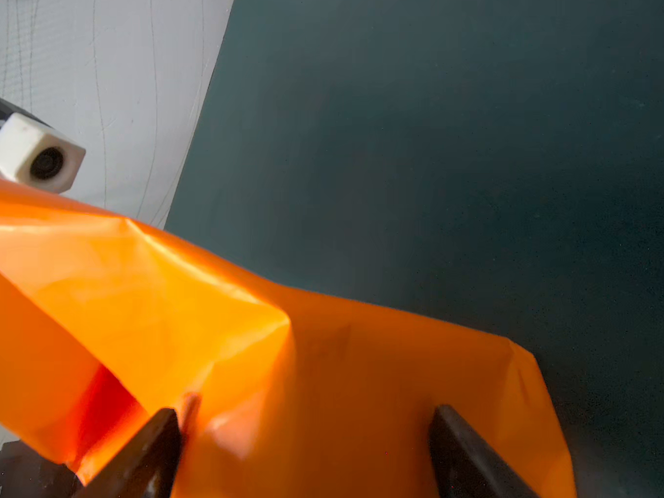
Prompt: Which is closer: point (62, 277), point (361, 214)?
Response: Point (62, 277).

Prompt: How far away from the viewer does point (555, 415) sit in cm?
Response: Approximately 14.5 centimeters.

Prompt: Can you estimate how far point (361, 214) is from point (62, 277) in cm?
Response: Approximately 19.3 centimeters.

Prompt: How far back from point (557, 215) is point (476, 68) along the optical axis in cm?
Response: Approximately 4.9 centimeters.

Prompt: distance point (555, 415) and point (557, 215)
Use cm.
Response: Approximately 8.1 centimeters.

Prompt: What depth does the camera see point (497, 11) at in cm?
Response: Approximately 21.6 centimeters.

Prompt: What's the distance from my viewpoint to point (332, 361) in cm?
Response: Approximately 8.6 centimeters.

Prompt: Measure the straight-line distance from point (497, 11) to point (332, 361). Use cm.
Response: Approximately 23.4 centimeters.

